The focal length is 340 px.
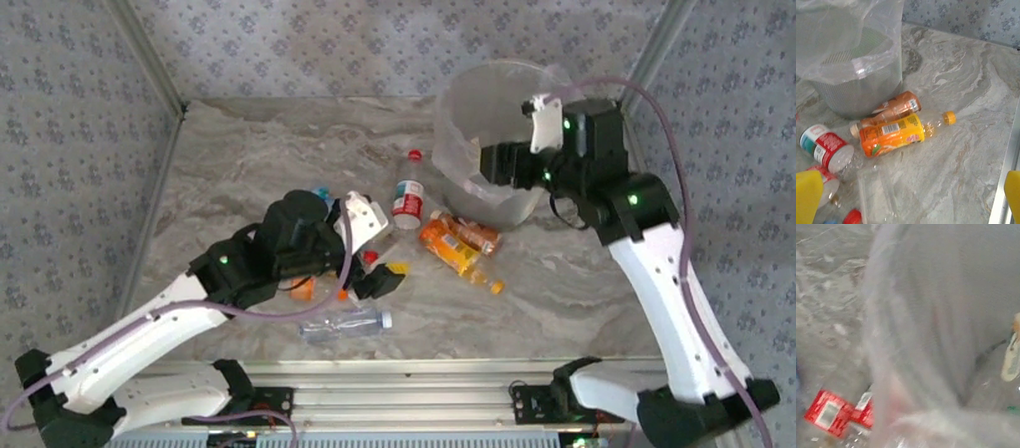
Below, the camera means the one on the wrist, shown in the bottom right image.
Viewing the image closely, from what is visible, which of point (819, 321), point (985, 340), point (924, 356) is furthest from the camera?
point (819, 321)

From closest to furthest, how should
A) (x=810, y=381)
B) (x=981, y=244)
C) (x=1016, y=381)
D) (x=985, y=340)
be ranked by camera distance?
1. (x=981, y=244)
2. (x=1016, y=381)
3. (x=985, y=340)
4. (x=810, y=381)

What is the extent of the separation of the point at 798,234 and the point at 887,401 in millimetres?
655

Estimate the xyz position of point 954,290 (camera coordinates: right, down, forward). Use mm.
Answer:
(42, -42, 322)

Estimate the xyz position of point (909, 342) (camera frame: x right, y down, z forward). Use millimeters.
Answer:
(0, 4, 193)

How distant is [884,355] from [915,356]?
0.017 m

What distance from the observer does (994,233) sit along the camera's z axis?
299mm

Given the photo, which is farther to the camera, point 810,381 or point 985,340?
point 810,381

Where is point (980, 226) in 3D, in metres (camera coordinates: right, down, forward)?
(0.060, -0.091, 0.292)

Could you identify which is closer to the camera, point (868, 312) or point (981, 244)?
point (868, 312)

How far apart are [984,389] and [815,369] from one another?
27.1cm

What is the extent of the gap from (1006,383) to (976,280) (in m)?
0.113

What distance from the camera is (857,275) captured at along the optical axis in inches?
24.67

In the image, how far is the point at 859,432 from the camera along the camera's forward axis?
445 mm

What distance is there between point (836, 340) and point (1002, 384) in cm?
29.5

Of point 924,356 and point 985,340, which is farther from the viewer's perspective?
point 985,340

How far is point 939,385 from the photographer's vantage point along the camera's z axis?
0.573 ft

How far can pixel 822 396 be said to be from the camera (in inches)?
17.33

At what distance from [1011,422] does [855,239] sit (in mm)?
593

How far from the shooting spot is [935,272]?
0.943 feet

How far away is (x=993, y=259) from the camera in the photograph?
1.043 feet

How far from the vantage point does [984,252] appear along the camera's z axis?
30.9 cm

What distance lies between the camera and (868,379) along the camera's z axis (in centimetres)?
50.7
